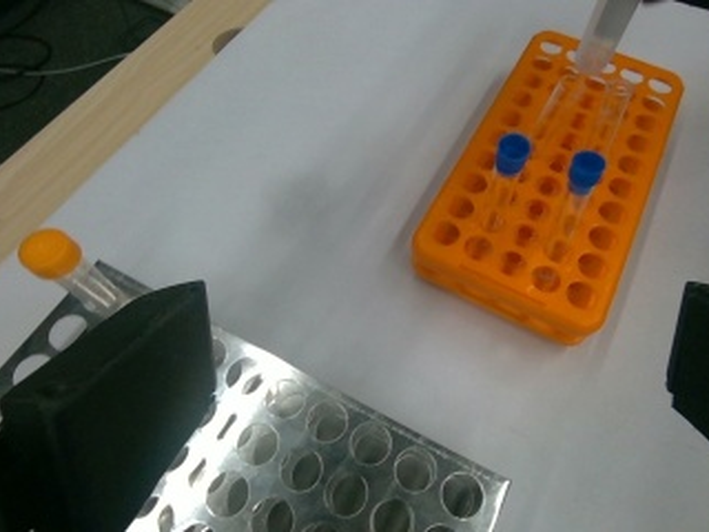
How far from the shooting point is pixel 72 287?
9.31 inches

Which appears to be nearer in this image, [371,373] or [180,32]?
[371,373]

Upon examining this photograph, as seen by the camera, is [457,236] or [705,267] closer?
[457,236]

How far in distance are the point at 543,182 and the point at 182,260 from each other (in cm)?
26.1

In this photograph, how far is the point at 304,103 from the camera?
1.390 feet

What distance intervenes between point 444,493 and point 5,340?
30.3cm

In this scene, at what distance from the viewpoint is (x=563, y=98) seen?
1.141 feet

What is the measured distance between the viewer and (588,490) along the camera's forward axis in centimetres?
27.1

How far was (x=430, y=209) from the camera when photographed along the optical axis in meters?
0.310

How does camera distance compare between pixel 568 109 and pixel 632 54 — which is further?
pixel 632 54

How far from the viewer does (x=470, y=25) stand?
459 millimetres

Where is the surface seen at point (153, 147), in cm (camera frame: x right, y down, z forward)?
(-16.3, -9.7, 41.0)

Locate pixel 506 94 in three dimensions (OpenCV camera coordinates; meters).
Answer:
(0.115, -0.129, 0.353)

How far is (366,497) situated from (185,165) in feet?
0.975

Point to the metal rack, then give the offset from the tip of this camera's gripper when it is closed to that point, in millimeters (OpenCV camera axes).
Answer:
[293, 455], offset (-47, 79, 111)

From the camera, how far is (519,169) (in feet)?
0.755

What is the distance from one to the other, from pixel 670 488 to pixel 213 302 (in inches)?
12.28

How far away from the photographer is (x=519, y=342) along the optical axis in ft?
1.031
